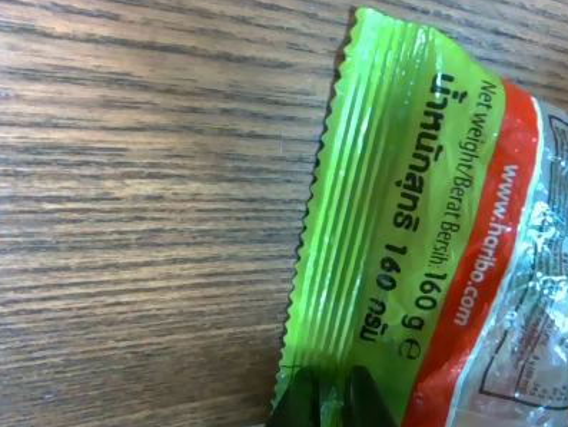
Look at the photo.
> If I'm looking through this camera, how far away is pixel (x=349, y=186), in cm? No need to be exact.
9 cm
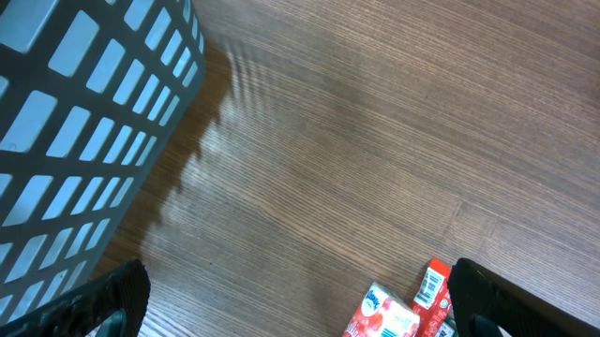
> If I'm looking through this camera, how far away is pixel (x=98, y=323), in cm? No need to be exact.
7 cm
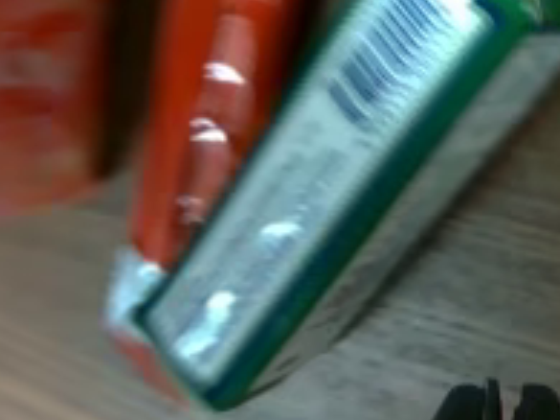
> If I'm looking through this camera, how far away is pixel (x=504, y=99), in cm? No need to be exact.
13 cm
